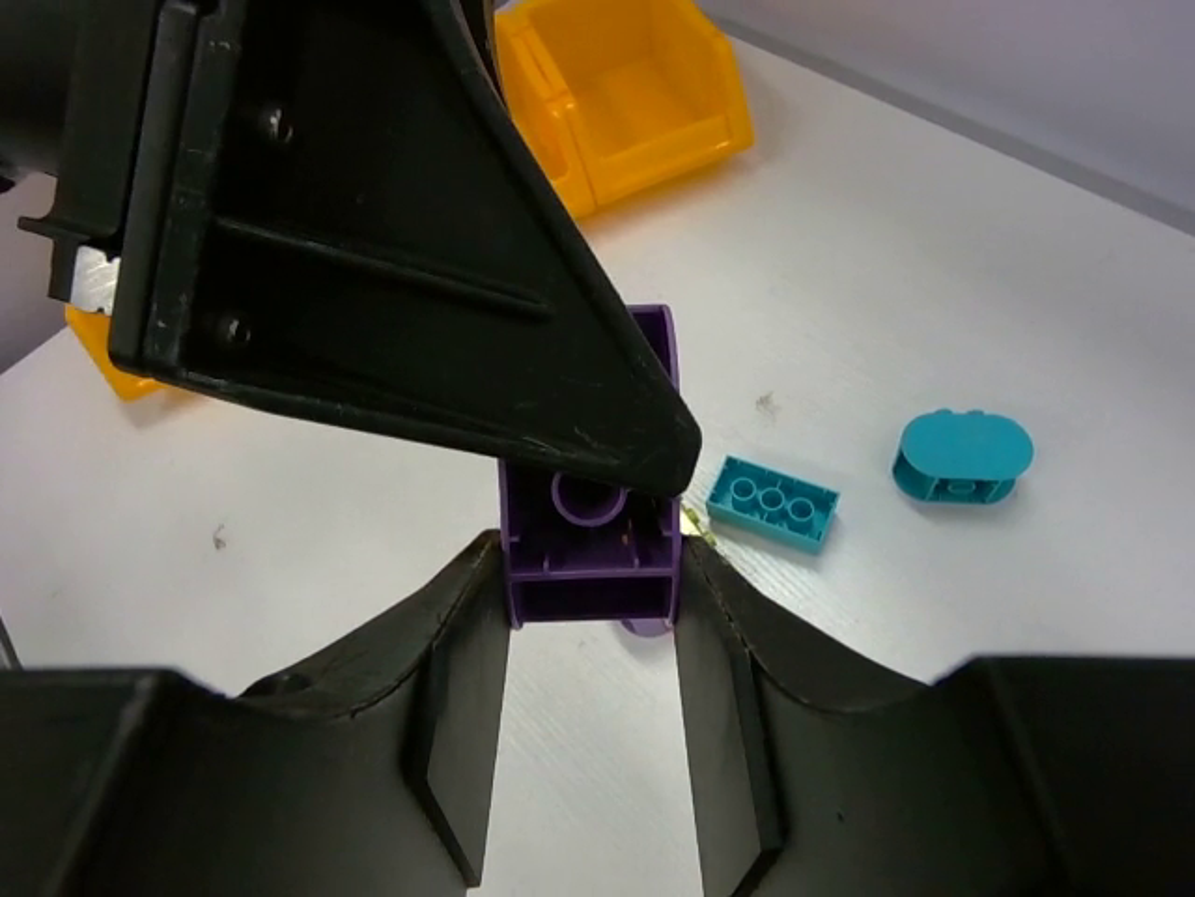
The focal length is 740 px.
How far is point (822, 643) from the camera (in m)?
0.09
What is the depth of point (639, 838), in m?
0.34
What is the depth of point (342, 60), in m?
0.10
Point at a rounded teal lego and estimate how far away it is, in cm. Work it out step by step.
Pixel: (960, 458)
Edges: (897, 457), (1031, 457)
Size in pixels = 1031 − 897 = 134 px
Physical size ≈ 6.4 cm
Depth = focal length × physical size / size in pixels = 740 × 6.4 / 134 = 35.3 cm
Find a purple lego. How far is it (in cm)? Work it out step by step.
Pixel: (590, 550)
Edges: (503, 544), (678, 552)
Size in pixels = √((678 − 503)² + (552 − 544)²) = 175 px
Physical size ≈ 3.2 cm
Depth = focal length × physical size / size in pixels = 740 × 3.2 / 175 = 13.5 cm
